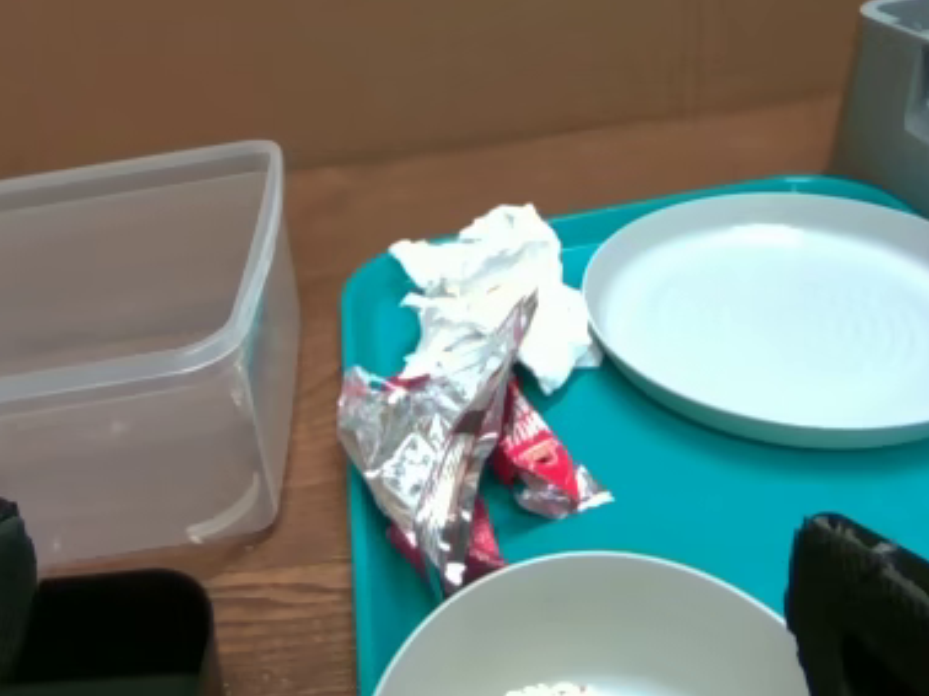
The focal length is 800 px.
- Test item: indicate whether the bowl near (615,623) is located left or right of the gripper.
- Right
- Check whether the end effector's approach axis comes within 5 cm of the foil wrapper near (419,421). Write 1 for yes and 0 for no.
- 0
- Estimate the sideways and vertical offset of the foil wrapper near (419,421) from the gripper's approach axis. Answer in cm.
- 0.3 cm right / 10.7 cm down
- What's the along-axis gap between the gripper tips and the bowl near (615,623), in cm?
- 8.7 cm
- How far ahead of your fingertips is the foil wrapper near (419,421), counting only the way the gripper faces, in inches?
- 6.4 in
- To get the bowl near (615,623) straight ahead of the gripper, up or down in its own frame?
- Down
